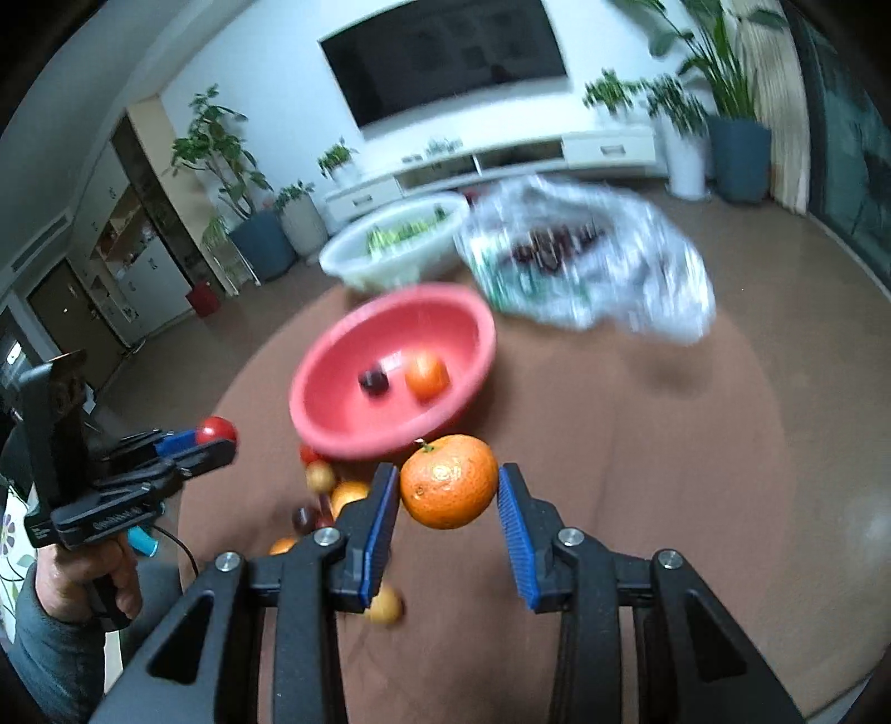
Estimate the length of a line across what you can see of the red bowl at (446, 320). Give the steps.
Actual size ≈ 18.7 cm
Edges: (293, 423), (493, 319)
Apparent size = sqrt((493 - 293)^2 + (423 - 319)^2) = 225 px
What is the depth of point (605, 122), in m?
1.256
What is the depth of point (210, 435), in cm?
18.8
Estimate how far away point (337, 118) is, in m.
1.631
